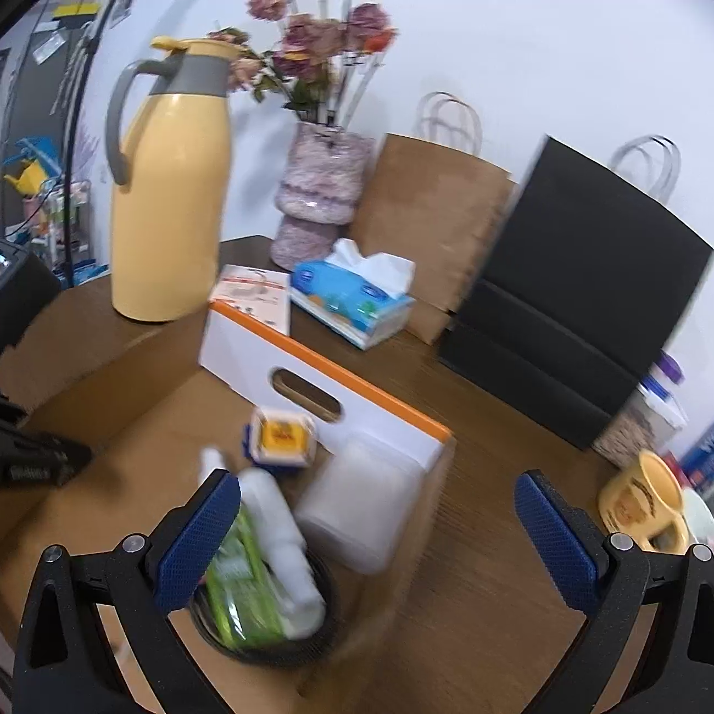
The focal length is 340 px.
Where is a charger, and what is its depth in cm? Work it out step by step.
Location: (283, 437)
Opposite edges: (276, 468), (284, 411)
Span in pixels = sqrt((284 - 276)^2 + (468 - 411)^2) = 58 px
Physical span: about 3.6 cm
Depth = focal length * physical span / span in pixels = 340 * 3.6 / 58 = 21.1 cm
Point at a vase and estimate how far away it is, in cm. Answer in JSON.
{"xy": [322, 193], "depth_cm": 42.9}
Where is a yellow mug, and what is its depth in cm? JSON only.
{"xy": [641, 506], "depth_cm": 25.9}
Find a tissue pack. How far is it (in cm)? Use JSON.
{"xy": [352, 297], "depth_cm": 38.7}
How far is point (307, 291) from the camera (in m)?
0.41
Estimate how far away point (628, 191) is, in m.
0.26
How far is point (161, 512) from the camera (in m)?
0.18
